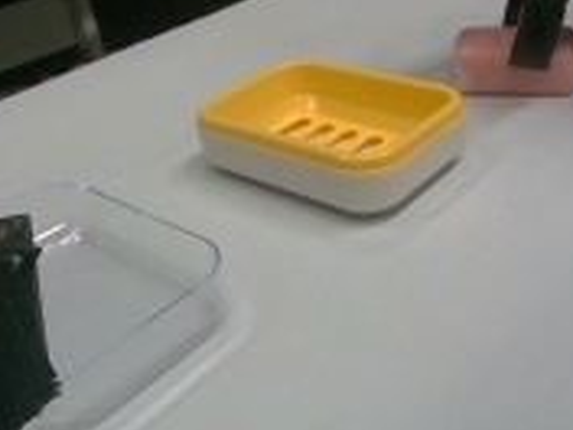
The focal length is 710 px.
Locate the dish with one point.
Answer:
(333,131)

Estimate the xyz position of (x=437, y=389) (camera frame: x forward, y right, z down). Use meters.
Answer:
(0.248, 0.054, 0.062)

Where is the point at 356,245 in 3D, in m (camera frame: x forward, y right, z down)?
(0.329, 0.033, 0.015)

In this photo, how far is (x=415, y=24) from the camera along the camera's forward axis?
57.6 centimetres

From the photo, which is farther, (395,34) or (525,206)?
(395,34)

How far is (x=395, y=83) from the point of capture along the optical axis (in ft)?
1.28

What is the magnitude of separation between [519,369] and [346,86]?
216 millimetres

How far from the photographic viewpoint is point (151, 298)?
31.5 cm

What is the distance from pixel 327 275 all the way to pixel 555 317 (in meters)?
0.10

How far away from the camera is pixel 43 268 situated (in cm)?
34.7

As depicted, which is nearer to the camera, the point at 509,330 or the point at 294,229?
the point at 509,330

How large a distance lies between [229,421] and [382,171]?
0.14m

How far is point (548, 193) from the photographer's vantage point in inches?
13.48

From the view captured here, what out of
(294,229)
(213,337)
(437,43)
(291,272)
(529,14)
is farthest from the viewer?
(437,43)

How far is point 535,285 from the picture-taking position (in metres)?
0.29

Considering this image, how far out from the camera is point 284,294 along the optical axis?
0.30 metres

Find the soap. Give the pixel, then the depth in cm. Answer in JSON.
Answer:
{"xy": [486, 66], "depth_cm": 43.1}

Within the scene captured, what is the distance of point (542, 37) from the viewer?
0.39 metres

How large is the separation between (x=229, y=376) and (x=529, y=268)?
13.4 centimetres
